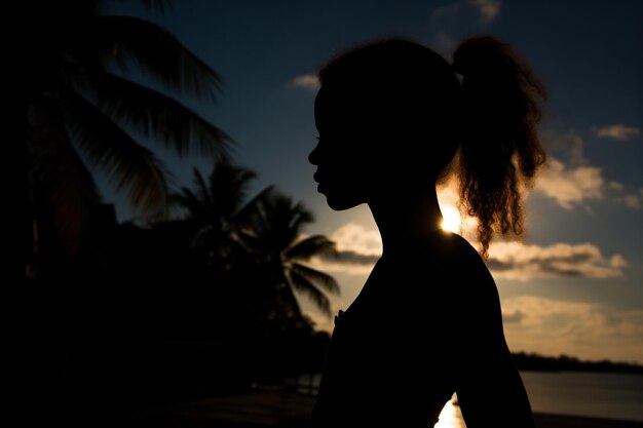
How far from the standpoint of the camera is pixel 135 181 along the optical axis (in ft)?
25.4

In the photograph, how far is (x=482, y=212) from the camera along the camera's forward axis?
0.91m

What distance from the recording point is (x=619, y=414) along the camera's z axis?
37.1 m

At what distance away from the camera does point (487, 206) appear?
901mm

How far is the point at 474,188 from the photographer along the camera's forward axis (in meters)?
0.90

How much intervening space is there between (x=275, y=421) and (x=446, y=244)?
23.4ft

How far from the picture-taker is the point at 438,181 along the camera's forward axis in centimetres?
96

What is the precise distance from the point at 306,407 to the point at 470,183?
9.05 m

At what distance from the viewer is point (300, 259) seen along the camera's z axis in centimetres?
2142

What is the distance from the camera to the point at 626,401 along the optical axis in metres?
55.4

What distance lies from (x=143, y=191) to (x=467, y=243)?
768 cm

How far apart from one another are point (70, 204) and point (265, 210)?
48.3 feet

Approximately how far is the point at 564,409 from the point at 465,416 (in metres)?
45.3

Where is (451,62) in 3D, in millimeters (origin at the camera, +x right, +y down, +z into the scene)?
(202, -236, 866)

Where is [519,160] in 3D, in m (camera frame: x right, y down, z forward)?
(0.31, -0.08, 0.87)

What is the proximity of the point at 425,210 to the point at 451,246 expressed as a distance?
0.41 ft

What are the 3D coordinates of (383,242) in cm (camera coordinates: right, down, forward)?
(9, 4, 81)

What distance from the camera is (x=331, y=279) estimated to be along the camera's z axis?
70.3 ft
